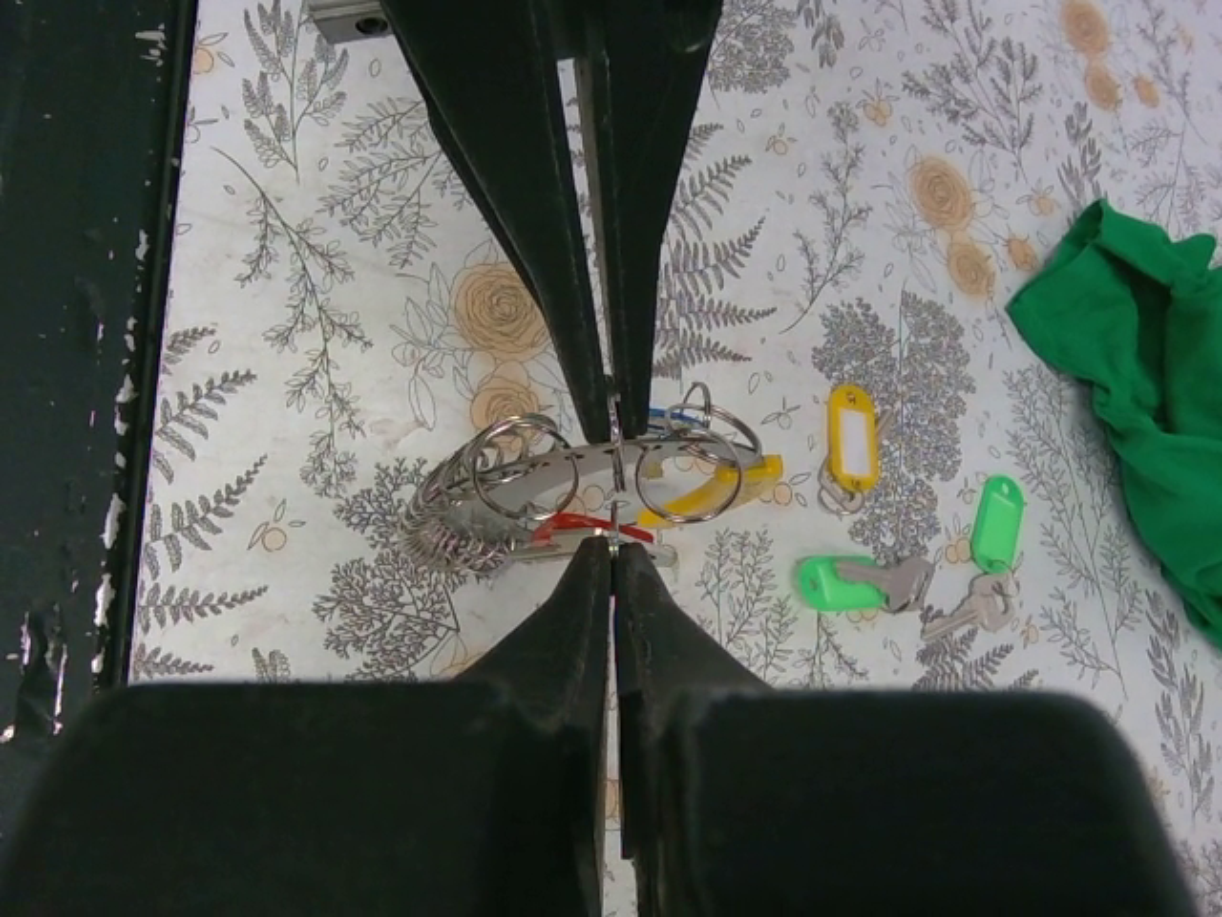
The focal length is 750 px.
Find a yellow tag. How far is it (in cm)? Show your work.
Pixel: (850, 409)
Edge pixels: (853, 386), (853, 490)
Size in the image = 490 − 386 = 104 px
Physical size ≈ 4.7 cm
Depth = focal length × physical size / size in the image = 750 × 4.7 / 104 = 33.9 cm
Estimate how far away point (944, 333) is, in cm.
35.4
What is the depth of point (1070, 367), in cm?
36.6
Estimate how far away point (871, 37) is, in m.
0.375
